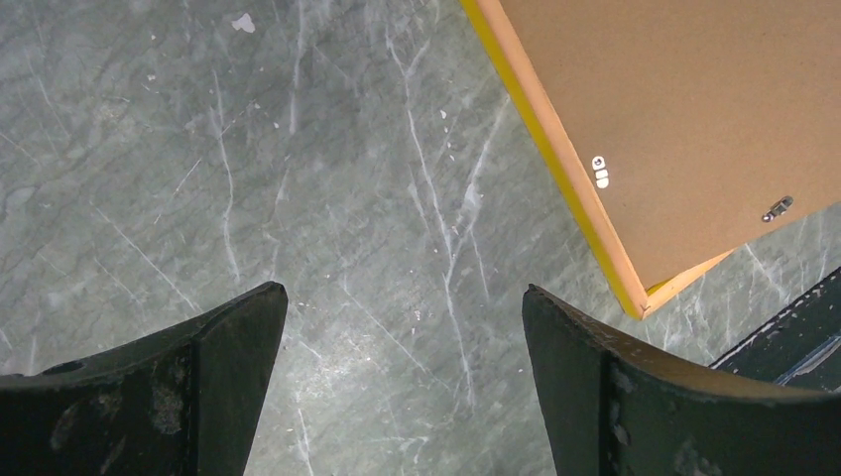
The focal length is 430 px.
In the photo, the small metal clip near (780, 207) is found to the right of the gripper.
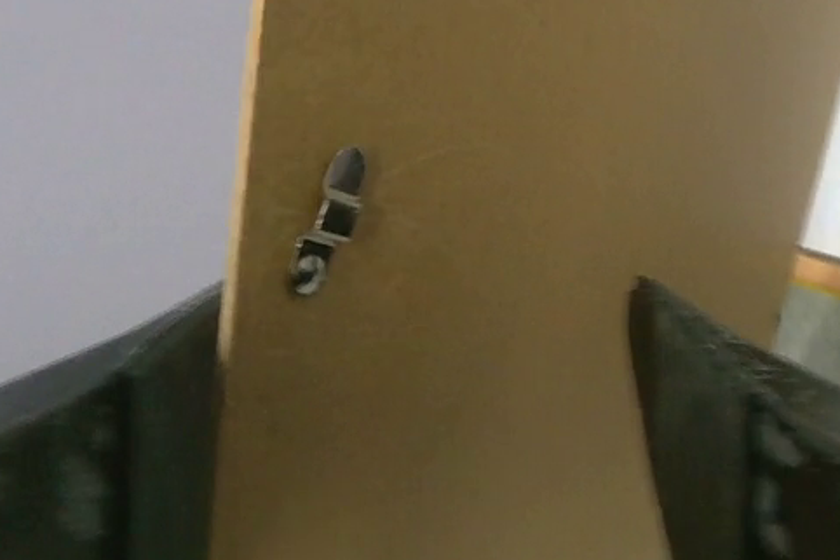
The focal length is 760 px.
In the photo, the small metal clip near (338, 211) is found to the left of the gripper.
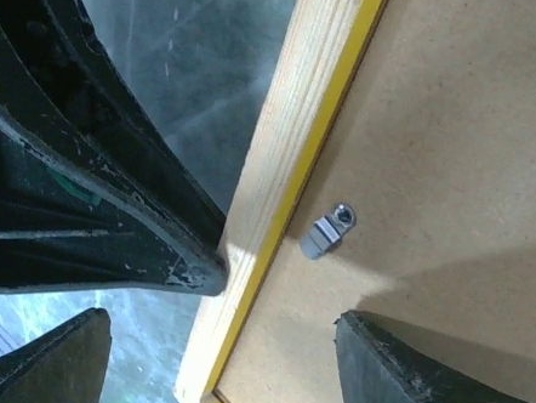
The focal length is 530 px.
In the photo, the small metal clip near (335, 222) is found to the right of the gripper.
